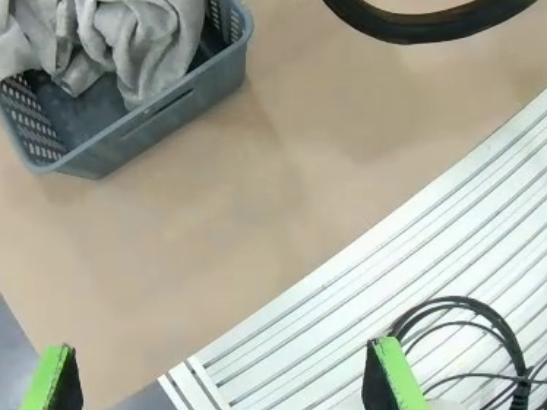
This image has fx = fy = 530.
**Guess how far the spot at 372,287 is from the lens. In cm, please. Just the number.**
65.9

**If I'm looking through this camera, how far away is the spot at 435,284? In cm, please. Just the number.**
66.0

**What depth would a depth sensor at the camera report for the spot at 293,255? In cm, please. Just the number.**
51.8

**How far away from the viewer does the spot at 187,196 sit? In cm, please. Just the number.**
52.1

**What's the 3D distance the spot at 435,284 to the spot at 372,287? In cm, please. Just the number.**
8.4

**What is the depth value of the spot at 132,81? In cm, please. Just the number.**
47.9

